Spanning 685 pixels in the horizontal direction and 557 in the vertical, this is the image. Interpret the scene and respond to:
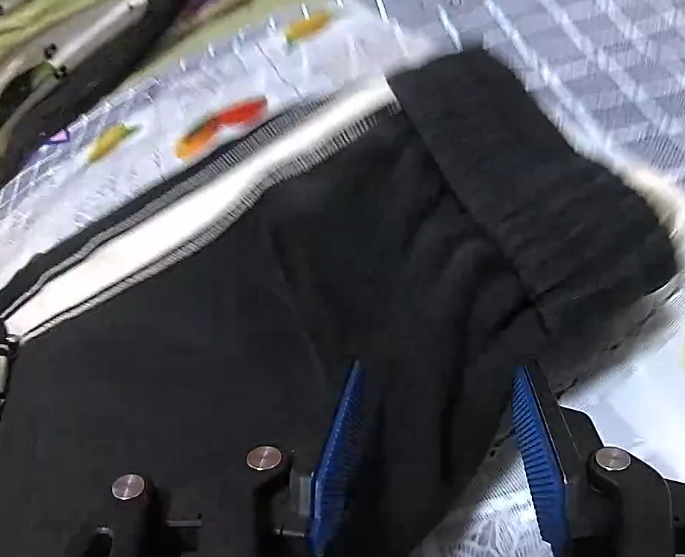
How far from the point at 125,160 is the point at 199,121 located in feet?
0.276

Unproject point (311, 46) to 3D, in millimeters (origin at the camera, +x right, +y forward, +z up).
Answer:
(-37, 403, 219)

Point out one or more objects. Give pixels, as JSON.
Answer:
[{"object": "pants", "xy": [278, 311]}]

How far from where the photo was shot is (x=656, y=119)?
20.4cm

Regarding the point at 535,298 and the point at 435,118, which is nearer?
the point at 535,298

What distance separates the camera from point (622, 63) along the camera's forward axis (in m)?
0.244

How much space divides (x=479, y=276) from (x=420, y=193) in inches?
1.95

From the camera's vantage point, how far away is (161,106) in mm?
443

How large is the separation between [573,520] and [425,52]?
34.3 cm

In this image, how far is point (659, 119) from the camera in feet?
0.665

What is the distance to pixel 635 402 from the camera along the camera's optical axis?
0.128 m

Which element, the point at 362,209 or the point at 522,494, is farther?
the point at 362,209

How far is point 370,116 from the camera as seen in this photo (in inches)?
7.82

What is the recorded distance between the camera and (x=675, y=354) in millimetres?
130

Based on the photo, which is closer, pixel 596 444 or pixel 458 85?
pixel 596 444

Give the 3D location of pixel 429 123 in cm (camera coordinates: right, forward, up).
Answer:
(3.3, 17.5, 6.2)

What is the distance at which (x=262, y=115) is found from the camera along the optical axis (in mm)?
334

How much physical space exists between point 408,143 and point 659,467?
0.500ft
